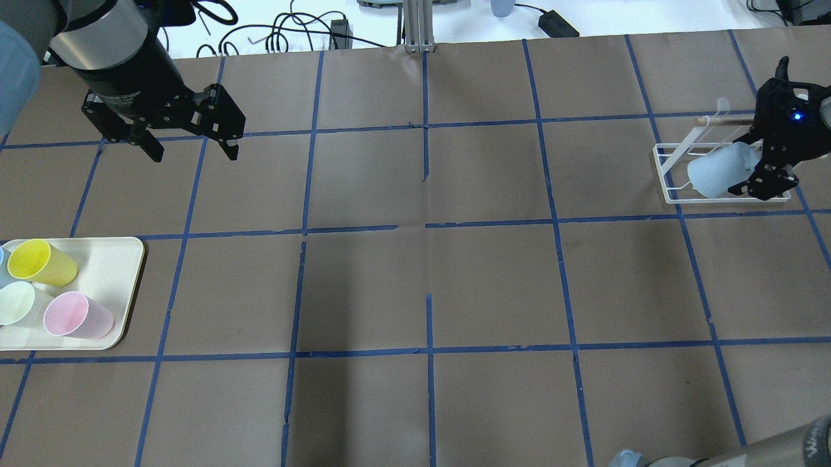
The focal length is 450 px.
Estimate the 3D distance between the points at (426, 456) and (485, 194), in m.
0.48
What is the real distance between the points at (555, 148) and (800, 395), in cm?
58.6
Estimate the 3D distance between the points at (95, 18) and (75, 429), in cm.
73.1
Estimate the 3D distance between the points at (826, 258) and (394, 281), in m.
0.78
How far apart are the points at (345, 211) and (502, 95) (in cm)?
43.3
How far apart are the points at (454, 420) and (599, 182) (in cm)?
53.3
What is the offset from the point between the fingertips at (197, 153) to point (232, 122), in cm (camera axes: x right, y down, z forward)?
7.0, -2.1, -6.6
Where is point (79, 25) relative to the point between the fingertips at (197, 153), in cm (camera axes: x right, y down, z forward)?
1.3, -6.0, -20.8
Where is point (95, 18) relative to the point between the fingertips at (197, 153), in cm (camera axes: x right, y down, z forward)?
2.3, -6.6, -20.5
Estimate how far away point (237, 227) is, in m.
0.91
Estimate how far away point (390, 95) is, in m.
1.03
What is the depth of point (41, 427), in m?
0.77
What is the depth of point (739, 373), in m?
0.74
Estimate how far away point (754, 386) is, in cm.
73.5
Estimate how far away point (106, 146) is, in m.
1.00
